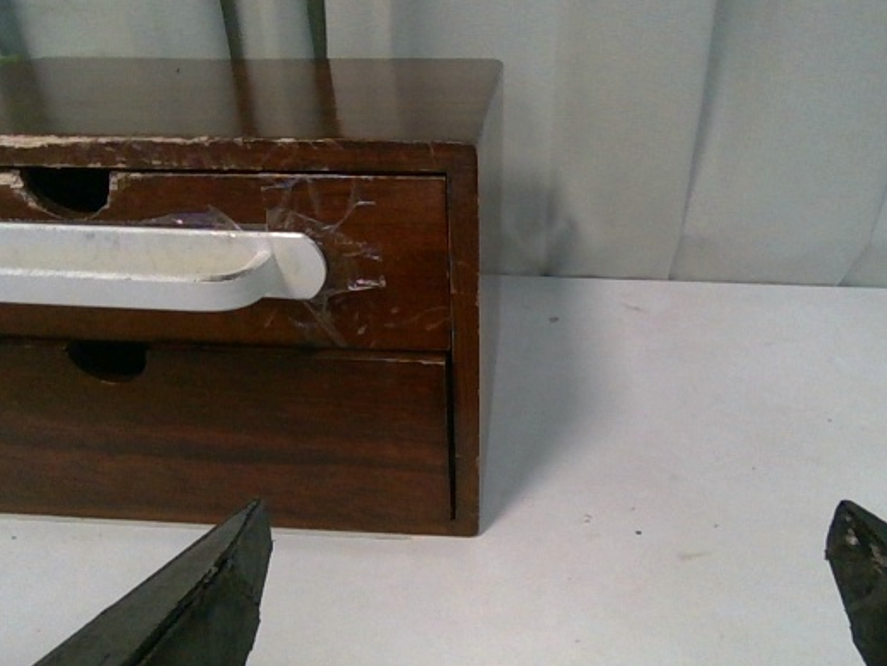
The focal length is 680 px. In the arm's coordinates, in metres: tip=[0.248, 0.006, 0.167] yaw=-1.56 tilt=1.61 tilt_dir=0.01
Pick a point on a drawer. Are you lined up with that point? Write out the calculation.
Drawer: at (396, 272)
Spot straight below the gripper: below the picture
Error right in the picture: about -0.045 m
Error up in the picture: about 0.196 m
Picture right, in the arm's axes = (cos(yaw), sin(yaw)) = (cos(-1.56), sin(-1.56)) = (0.011, -1.000)
Picture up, in the arm's axes = (-sin(yaw), cos(yaw)) = (1.000, 0.011)
Move = error right * picture right + error up * picture up = -0.045 * (0.011, -1.000) + 0.196 * (1.000, 0.011) = (0.196, 0.047) m
Goal = tip + move = (0.248, 0.006) + (0.196, 0.047) = (0.444, 0.053) m
Length of the move = sqrt(0.196^2 + 0.047^2) = 0.202 m
Lined up (within 0.02 m)? 0.202 >= 0.02, so no
